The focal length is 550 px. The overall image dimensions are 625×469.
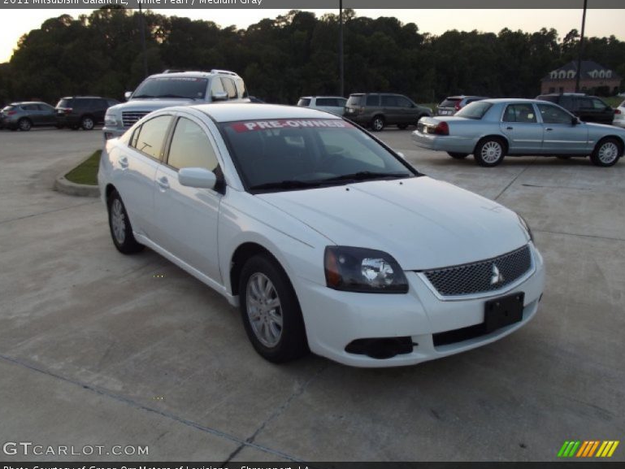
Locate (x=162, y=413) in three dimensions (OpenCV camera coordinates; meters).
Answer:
(-0.83, 0.98, 3.01)

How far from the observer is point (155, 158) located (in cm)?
481

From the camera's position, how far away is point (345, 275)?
2.97 metres

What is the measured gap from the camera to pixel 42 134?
2499cm

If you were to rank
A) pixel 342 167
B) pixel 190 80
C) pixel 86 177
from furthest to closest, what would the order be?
1. pixel 190 80
2. pixel 86 177
3. pixel 342 167

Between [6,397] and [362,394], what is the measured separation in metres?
2.06

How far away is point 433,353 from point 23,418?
88.6 inches

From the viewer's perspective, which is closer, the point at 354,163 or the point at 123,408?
the point at 123,408

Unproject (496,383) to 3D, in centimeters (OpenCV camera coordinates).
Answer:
(111, 90, 331)

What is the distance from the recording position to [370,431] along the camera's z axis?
9.40 feet

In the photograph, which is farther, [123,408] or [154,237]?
[154,237]

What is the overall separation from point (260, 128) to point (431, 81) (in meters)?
80.5

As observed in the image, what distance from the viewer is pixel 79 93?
5119 centimetres

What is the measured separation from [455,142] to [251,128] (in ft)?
29.0

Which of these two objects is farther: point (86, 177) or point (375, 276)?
point (86, 177)

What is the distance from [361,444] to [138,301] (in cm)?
251

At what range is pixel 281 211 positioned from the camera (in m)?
3.38

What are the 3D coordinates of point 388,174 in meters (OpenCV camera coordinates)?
(0.61, -0.48, 4.35)

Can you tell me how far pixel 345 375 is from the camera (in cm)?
340

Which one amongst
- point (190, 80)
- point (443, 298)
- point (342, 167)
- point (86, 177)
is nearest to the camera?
point (443, 298)

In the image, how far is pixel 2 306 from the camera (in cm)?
448

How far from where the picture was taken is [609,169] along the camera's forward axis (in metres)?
12.2

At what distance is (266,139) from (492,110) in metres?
9.42
